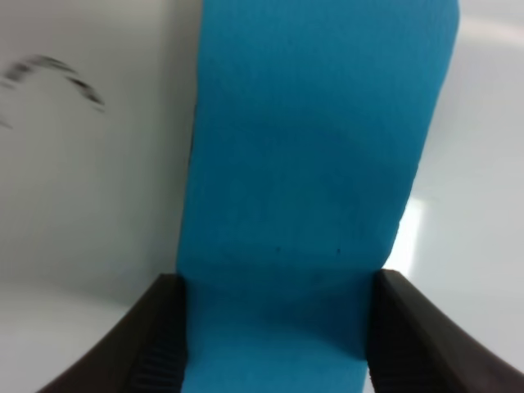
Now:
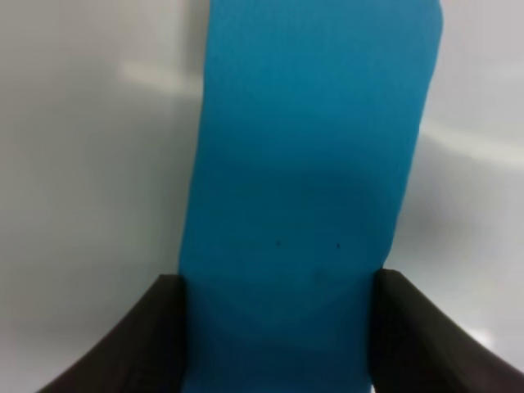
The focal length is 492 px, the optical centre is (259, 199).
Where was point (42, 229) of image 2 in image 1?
out of view
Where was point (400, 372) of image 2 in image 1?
on the gripper
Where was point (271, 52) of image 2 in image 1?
out of view
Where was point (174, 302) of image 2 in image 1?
on the gripper
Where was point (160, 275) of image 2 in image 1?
on the gripper
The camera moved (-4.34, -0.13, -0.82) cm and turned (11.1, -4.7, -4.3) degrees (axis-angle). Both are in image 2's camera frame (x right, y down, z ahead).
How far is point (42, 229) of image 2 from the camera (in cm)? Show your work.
Same point in image 1: out of view, so can't triangulate
Estimated depth ≈ 11.4 cm
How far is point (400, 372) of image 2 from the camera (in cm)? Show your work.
Same point in image 1: it moves with the camera, so can't triangulate
Estimated depth ≈ 9.8 cm
